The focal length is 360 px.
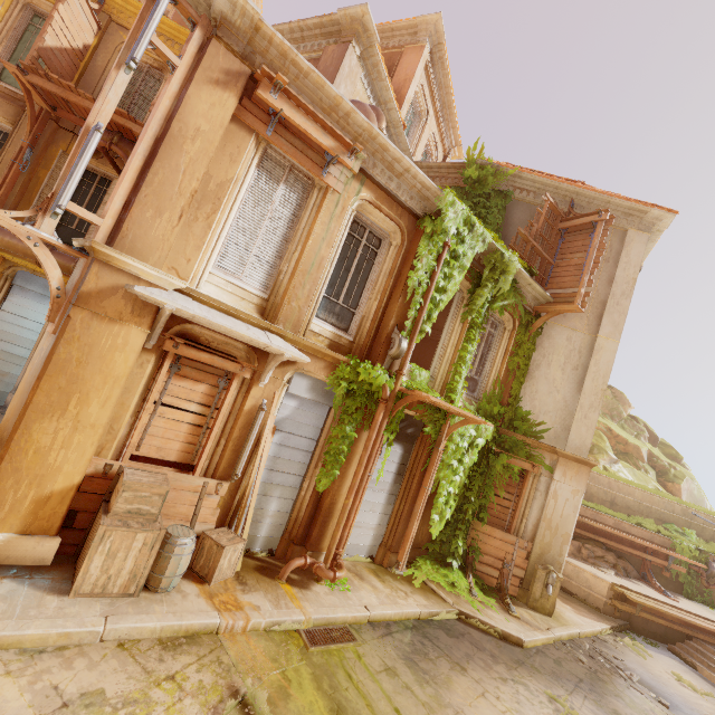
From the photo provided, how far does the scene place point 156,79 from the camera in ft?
39.5

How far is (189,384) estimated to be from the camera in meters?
6.42

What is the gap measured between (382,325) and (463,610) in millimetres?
6944

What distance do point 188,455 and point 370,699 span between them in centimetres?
473

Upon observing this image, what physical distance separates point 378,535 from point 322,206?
8.15 meters

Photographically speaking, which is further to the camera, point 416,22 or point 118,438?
point 416,22

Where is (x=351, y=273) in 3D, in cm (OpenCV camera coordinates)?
(-14, -198, 838)

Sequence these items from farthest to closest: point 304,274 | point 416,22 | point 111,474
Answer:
point 416,22 > point 304,274 > point 111,474

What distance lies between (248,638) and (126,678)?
5.61 feet

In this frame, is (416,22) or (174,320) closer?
(174,320)

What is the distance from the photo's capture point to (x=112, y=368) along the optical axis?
5367 millimetres

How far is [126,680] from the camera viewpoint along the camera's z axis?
13.4ft

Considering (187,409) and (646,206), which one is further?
(646,206)

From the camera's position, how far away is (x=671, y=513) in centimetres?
1622

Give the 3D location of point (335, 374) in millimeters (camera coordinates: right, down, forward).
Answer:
(-475, 378, 7801)

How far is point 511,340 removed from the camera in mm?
11438

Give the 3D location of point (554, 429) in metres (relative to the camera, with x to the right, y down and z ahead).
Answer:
(6.21, 2.27, 11.27)

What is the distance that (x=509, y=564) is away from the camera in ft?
34.3

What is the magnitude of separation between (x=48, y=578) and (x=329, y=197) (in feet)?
25.4

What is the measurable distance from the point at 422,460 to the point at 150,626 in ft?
22.1

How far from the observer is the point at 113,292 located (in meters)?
5.28

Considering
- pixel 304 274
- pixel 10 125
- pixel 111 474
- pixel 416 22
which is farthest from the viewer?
pixel 416 22

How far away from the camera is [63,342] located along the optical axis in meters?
5.02
